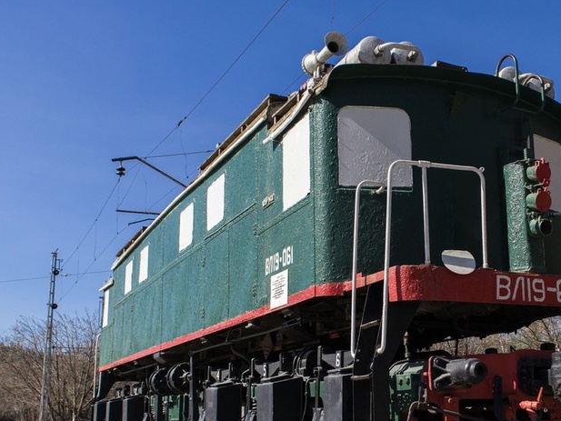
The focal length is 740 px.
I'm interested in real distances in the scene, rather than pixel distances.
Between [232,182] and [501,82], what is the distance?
11.9 ft

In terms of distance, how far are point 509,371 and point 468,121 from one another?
250 cm

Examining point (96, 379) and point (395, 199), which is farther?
point (96, 379)

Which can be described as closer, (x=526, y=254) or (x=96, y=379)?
(x=526, y=254)

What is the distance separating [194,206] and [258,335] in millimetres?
3142

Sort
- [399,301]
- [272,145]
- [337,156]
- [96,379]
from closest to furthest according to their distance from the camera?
[399,301] < [337,156] < [272,145] < [96,379]

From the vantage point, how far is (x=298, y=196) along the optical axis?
7.07 meters

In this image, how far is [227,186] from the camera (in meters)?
9.47

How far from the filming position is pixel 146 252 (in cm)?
1420

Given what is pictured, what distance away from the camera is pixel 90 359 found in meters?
35.1

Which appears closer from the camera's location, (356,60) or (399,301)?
(399,301)

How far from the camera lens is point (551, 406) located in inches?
220

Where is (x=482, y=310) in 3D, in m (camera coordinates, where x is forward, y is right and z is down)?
(6.55, 1.83, 0.91)

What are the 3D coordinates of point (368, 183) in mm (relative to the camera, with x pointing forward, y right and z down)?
(6431, 767, -238)

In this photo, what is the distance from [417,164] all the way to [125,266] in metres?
11.4

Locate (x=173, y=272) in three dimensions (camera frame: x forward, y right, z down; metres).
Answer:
(11.93, -1.65, 0.98)

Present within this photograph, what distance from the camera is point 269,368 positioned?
8.45m

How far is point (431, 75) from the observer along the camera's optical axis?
6770 millimetres

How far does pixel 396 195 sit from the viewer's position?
254 inches

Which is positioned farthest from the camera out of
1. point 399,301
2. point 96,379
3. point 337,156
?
point 96,379

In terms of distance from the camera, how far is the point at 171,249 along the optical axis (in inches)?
482

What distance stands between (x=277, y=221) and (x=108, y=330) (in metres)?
11.4

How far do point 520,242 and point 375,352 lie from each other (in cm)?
170
